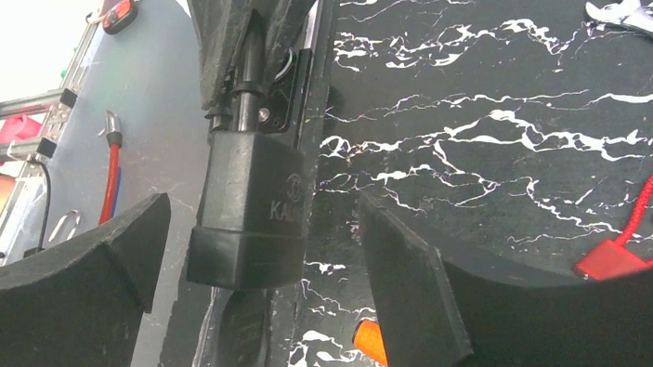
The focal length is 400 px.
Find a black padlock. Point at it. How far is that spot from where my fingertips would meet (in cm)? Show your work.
Where the fingertips would meet: pixel (264, 199), depth ≈ 14.9 cm
Black padlock: pixel (244, 255), depth ≈ 11.4 cm
Forward = object depth - fingertip depth = 11.4 - 14.9 = -3.5 cm
Right of the fingertips ≈ -0.5 cm
Down from the fingertips ≈ 1.1 cm
Distance = √(forward² + right² + down²) = √((-3.5)² + (-0.5)² + 1.1²) = 3.7 cm
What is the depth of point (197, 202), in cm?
51.7
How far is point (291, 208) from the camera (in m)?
0.137
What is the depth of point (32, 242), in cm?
64.9
